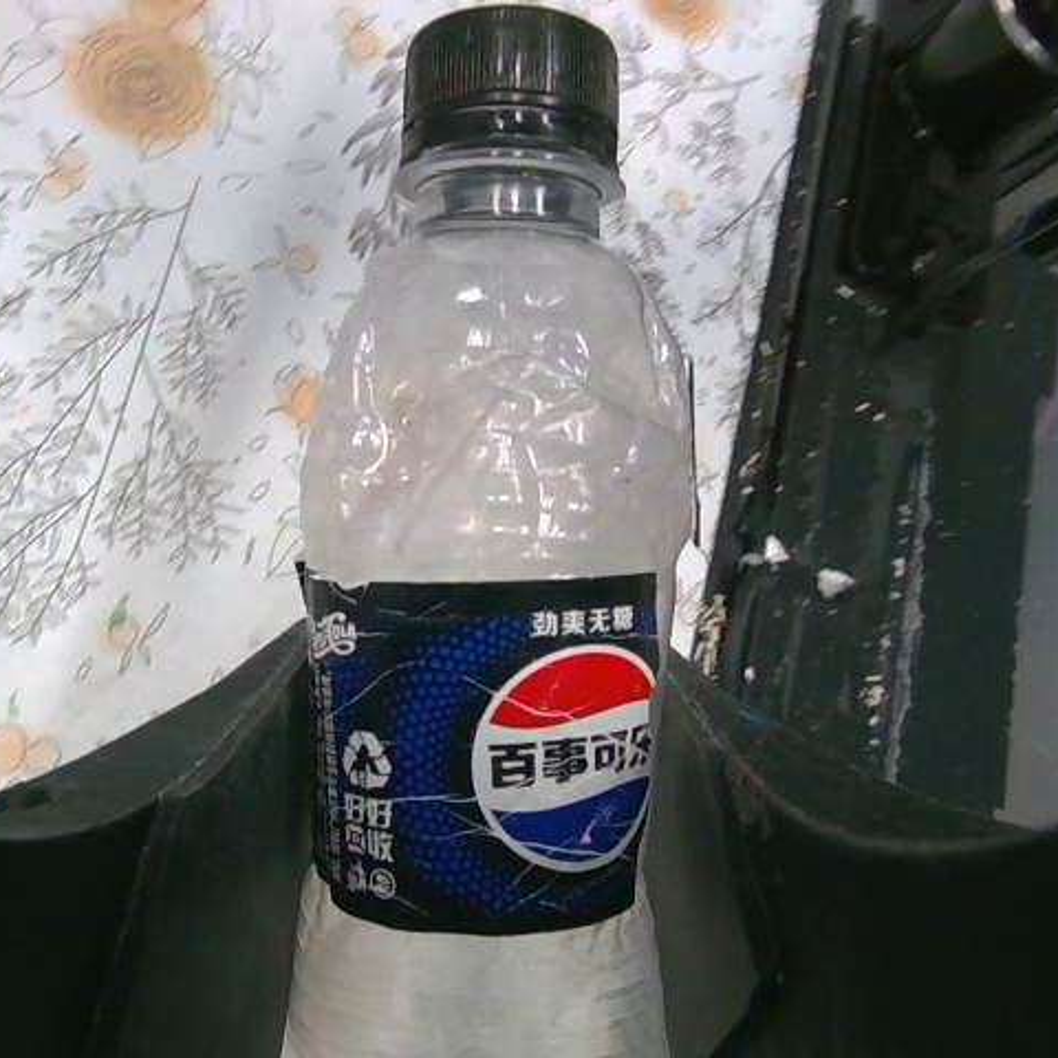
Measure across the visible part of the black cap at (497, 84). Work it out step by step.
Physical span ≈ 2.8 cm
Endpoints: (406, 81), (618, 90)
Span in the image = √((618 - 406)² + (90 - 81)²) = 212 px
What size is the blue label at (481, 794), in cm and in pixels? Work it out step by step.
Physical span ≈ 3.9 cm
Endpoints: (481, 585), (481, 933)
Span in the image = 933 - 585 = 348 px
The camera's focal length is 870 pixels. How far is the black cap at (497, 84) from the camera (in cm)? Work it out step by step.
Distance = focal length · physical span / span in the image = 870 · 2.8 / 212 = 11.5 cm
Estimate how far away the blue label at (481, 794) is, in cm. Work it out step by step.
Distance = focal length · physical span / span in the image = 870 · 3.9 / 348 = 9.8 cm
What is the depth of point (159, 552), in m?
0.255
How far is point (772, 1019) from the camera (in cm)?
7.1
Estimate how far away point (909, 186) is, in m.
0.365
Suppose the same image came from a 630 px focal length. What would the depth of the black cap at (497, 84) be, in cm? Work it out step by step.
Distance = focal length · physical span / span in the image = 630 · 2.8 / 212 = 8.3 cm
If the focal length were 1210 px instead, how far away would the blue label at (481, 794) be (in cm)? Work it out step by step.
Distance = focal length · physical span / span in the image = 1210 · 3.9 / 348 = 13.6 cm
